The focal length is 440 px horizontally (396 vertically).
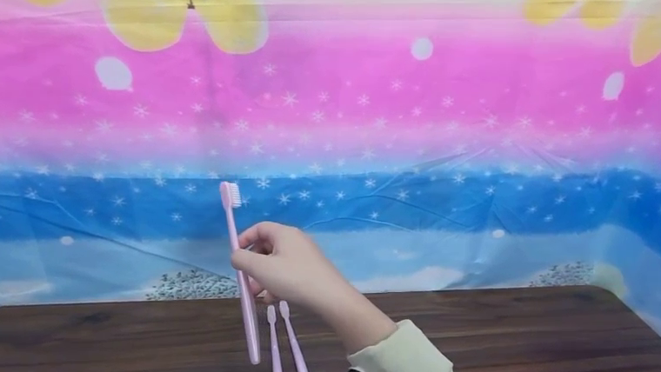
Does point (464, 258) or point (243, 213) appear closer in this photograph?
point (243, 213)

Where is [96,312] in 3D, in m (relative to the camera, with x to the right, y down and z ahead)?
(-0.339, 0.204, 0.593)

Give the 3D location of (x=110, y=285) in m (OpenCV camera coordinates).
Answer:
(-0.323, 0.162, 0.607)

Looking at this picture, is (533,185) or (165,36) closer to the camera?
(165,36)

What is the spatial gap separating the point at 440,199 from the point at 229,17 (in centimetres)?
39.2

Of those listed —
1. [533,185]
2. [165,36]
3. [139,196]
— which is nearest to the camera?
[165,36]

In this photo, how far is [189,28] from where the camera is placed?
0.49 meters

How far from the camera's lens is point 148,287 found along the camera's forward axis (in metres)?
0.62

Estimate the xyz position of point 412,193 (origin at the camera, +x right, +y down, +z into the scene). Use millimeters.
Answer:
(120, 14, 652)

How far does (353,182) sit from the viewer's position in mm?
619

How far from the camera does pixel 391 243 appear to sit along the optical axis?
26.30 inches

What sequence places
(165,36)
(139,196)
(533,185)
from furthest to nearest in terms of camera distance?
(533,185) → (139,196) → (165,36)

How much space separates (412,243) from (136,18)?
0.48 m

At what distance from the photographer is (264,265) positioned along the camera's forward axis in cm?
34.0

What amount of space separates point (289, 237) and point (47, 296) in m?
0.47

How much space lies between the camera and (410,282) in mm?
718

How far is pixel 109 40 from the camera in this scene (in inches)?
18.88

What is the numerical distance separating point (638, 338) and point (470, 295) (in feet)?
0.83

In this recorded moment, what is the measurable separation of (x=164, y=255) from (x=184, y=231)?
0.175ft

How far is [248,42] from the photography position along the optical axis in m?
0.51

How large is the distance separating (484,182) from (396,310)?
0.814 feet

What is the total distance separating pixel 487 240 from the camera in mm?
692
